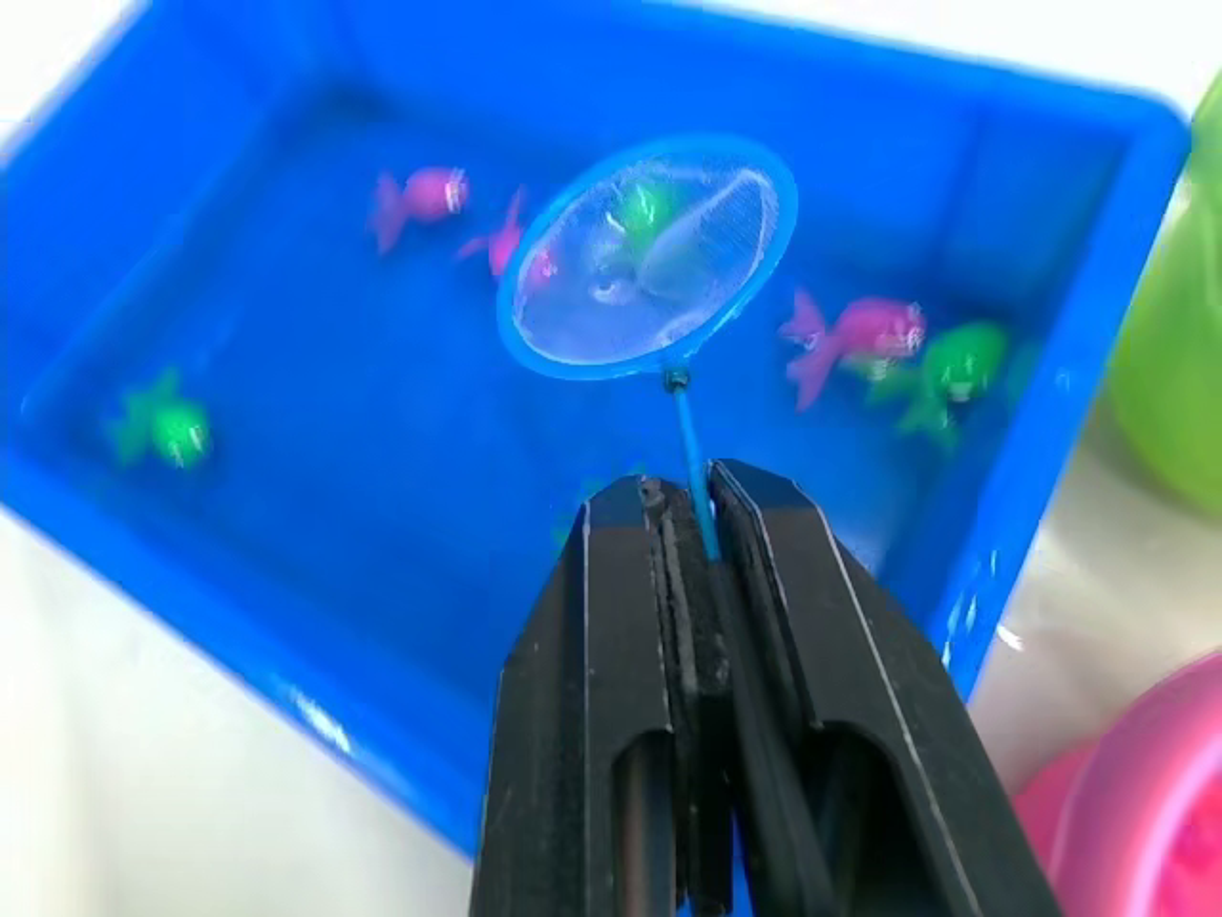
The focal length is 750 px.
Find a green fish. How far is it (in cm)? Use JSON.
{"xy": [167, 425], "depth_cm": 23.5}
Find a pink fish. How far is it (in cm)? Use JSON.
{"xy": [434, 195], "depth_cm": 25.3}
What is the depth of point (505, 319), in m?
0.19
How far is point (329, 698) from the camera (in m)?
0.14
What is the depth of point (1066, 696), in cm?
17.6
